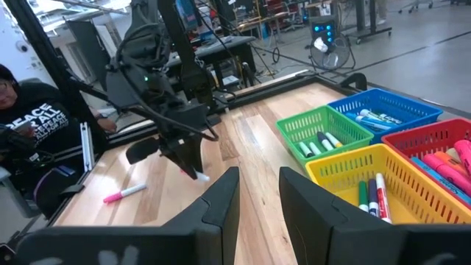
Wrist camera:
TCP approach distance the yellow tray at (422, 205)	12.4 cm.
pre-approach fingertip alignment for the yellow tray	Right by 19.9 cm, then down by 11.2 cm.
